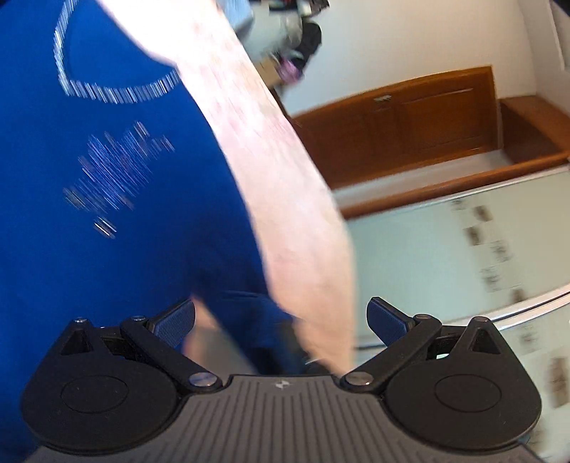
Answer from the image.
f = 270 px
I need to know: is point 158,111 over 0.3 m from the camera?
No
Judge whether point 421,198 lies more than 0.55 m away from the camera.
Yes
Please determine how far apart point 421,198 and point 233,404 are.
1.542 m
